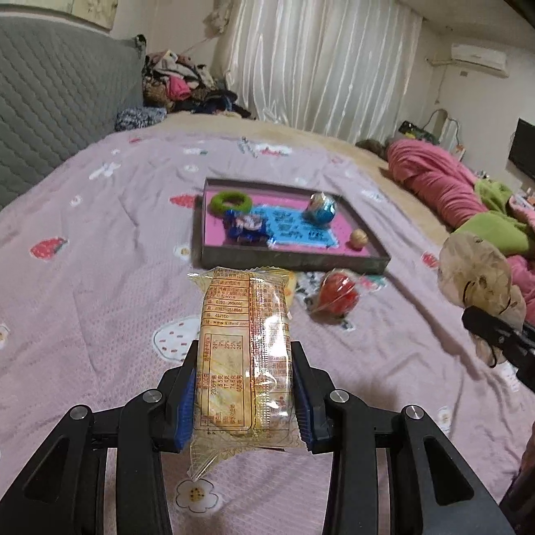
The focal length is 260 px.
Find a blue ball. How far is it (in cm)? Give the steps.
Location: (321, 209)
Endpoints: (308, 204), (335, 214)
Span in pixels = √((335 − 308)² + (214 − 204)²) = 29 px
Actual span ≈ 5.3 cm
Depth = focal length × actual span ÷ span in pixels = 260 × 5.3 ÷ 29 = 47.5 cm
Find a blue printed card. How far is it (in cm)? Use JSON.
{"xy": [300, 231], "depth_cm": 43.5}
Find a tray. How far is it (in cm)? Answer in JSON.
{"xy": [294, 259], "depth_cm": 34.7}
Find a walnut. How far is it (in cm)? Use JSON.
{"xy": [359, 238], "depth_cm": 40.9}
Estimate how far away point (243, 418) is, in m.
0.084
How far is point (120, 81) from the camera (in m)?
0.866
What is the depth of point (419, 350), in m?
0.262
